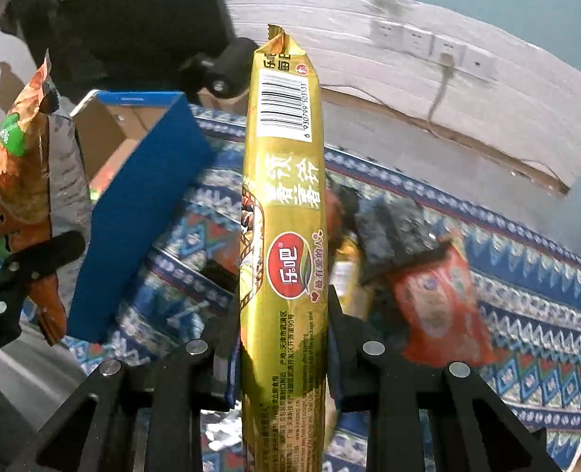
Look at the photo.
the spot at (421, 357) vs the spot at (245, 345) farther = spot at (421, 357)
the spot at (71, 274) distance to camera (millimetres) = 140
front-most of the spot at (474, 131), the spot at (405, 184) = spot at (405, 184)
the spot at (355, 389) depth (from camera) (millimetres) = 68
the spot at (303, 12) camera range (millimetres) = 652
